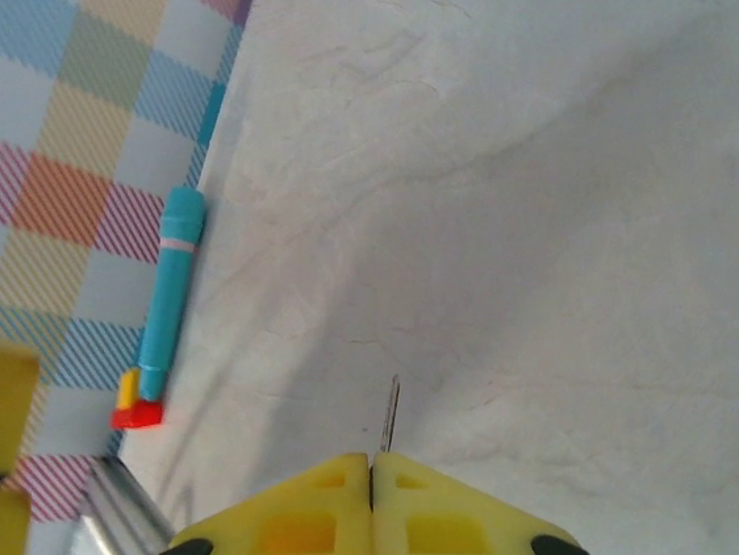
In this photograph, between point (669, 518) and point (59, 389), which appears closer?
point (669, 518)

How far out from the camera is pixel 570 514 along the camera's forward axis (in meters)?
0.241

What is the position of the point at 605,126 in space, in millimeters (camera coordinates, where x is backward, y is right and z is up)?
(-276, 125, 80)

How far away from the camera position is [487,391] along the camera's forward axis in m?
0.287

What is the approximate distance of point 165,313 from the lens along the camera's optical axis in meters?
0.553

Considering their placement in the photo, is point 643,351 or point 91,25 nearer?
point 643,351

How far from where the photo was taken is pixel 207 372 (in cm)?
50.6

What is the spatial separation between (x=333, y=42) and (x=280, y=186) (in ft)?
0.468

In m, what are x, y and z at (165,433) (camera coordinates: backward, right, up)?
(-0.539, -0.217, -0.165)

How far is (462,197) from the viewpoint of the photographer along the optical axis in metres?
0.333

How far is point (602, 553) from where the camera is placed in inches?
8.94

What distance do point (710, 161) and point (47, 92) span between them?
0.640 meters

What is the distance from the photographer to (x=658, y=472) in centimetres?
22.0

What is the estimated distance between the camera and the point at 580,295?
263mm

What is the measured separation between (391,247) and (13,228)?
0.462 metres

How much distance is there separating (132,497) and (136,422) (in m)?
0.096

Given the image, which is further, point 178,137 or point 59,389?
point 178,137

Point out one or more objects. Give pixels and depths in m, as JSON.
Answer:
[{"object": "key", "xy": [391, 412], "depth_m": 0.332}]
